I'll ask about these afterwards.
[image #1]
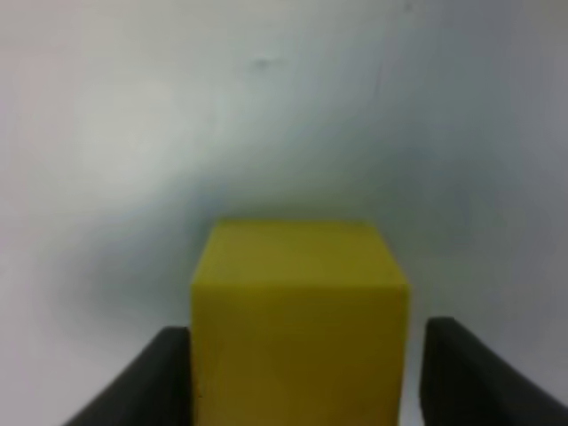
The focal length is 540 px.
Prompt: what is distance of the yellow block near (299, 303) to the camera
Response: Its depth is about 10.0 cm.

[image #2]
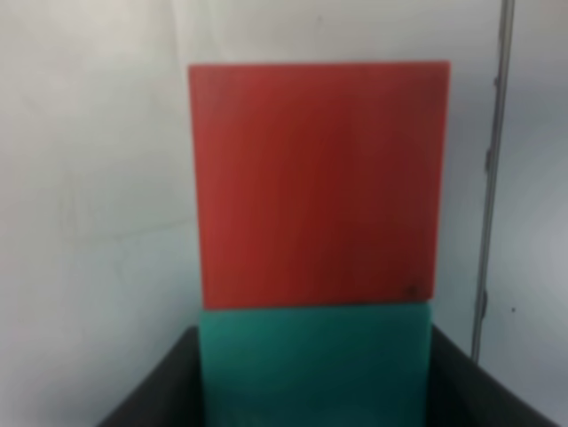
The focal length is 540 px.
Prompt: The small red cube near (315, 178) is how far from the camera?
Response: Its depth is about 8.7 cm.

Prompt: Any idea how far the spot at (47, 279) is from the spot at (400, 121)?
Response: approx 8.5 cm

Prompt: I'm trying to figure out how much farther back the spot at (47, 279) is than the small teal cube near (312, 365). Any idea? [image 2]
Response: Approximately 2.7 cm.

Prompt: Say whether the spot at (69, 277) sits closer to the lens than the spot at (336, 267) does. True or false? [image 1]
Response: False.

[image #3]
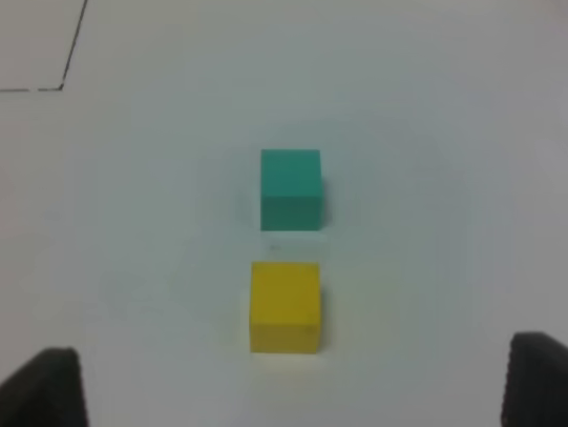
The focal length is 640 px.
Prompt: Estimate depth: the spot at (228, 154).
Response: Close to 48.0 cm.

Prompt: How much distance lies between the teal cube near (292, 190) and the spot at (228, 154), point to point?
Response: 8.8 cm or so.

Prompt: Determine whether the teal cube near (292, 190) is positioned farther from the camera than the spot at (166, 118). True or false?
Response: False.

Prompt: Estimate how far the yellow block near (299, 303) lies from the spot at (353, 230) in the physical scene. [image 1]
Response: About 3.3 cm.

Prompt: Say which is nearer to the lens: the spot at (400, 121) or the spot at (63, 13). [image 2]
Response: The spot at (400, 121) is closer.

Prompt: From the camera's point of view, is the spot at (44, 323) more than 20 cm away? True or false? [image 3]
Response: True.

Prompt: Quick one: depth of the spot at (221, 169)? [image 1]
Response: Depth: 12.6 cm.

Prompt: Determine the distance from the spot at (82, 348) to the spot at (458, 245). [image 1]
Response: 9.7 cm

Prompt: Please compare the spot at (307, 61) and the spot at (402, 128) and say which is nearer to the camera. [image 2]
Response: The spot at (402, 128) is nearer.

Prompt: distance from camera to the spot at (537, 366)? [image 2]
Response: Around 9.4 cm.

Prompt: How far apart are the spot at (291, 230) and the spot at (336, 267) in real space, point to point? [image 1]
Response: That's roughly 2.2 cm.

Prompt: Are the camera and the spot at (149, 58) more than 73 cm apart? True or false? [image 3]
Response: False.

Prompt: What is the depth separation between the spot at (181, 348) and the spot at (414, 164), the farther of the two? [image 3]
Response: About 9.9 cm further away.

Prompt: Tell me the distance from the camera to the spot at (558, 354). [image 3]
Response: The camera is 10.9 cm from the spot at (558, 354).

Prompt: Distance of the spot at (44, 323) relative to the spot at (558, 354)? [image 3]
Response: It's about 34.0 cm.

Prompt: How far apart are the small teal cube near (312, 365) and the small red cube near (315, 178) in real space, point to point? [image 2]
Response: That's roughly 3.3 cm.

